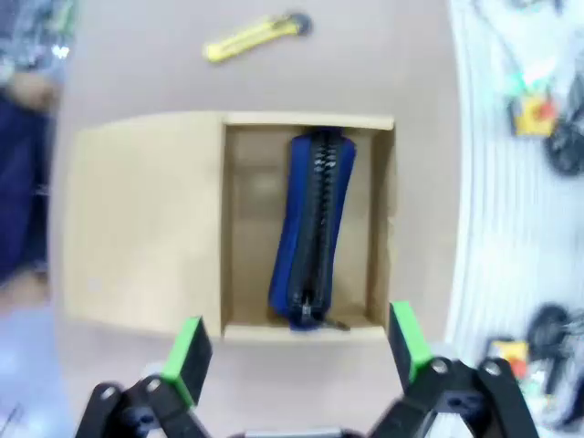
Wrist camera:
Out of pixel 414,247 and the navy zippered pouch at pixel 316,229, the one further from the camera is pixel 414,247.
The depth of pixel 394,39 exceeds that of pixel 113,272 by 7.7 centimetres.
Relative to the camera, the box at pixel 138,220 sits at a depth of 32.9 centimetres.
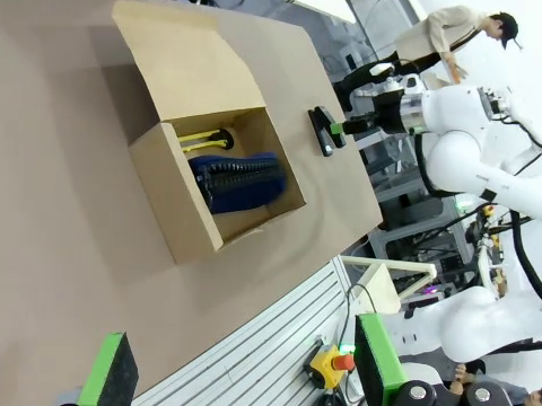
Out of pixel 28,325 and the utility knife at pixel 200,140, the one further from the camera is the utility knife at pixel 200,140.
The depth of pixel 400,87 exceeds that of pixel 199,186 by 28.2 centimetres.
Relative to the camera, pixel 233,8 sits at a depth of 230.9 centimetres.
